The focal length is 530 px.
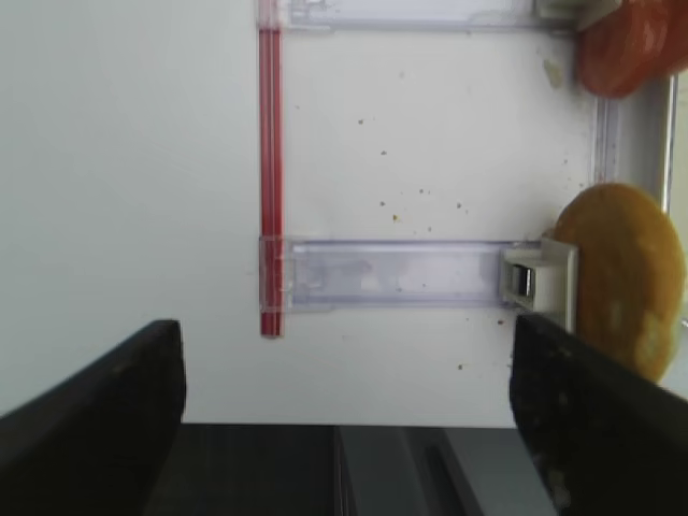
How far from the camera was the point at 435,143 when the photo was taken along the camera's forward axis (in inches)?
10.40

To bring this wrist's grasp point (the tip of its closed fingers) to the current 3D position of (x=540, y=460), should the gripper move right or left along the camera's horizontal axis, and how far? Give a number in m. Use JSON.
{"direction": "right", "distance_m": 0.038}

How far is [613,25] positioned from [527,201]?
8.7 centimetres

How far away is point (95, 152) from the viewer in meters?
0.261

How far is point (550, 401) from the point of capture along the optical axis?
0.101 meters

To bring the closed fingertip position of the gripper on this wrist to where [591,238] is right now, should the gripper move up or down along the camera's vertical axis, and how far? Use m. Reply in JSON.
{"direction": "up", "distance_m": 0.026}

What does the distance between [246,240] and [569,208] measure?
0.155m

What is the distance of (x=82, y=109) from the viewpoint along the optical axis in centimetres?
25.9

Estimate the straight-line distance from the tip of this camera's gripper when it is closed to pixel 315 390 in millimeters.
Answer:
165

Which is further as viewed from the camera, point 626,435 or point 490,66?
point 490,66

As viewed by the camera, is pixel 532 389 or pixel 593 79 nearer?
pixel 532 389

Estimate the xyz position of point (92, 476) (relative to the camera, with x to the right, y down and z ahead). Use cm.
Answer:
(-3.9, 3.7, 8.1)

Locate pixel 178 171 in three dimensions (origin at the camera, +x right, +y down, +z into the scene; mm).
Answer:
(-83, -31, 263)

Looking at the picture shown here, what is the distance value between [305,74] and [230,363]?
152mm

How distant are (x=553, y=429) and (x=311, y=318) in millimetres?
181

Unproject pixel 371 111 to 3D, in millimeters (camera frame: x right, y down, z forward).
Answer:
(13, -61, 262)

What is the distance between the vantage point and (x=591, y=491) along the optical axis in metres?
0.087

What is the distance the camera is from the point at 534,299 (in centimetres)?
22.8

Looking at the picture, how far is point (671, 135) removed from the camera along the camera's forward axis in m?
0.264

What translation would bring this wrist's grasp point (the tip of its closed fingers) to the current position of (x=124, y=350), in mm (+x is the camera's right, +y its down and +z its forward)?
(-43, -6, -21)

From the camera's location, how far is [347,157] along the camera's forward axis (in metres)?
0.264

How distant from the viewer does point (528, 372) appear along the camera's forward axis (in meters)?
0.111

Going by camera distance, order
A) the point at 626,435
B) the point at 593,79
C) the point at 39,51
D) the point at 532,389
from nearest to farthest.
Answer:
the point at 626,435
the point at 532,389
the point at 593,79
the point at 39,51

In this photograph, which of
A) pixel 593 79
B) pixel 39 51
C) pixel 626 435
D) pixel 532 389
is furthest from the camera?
pixel 39 51

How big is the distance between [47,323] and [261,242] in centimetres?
11.7

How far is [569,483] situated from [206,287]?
0.679 feet
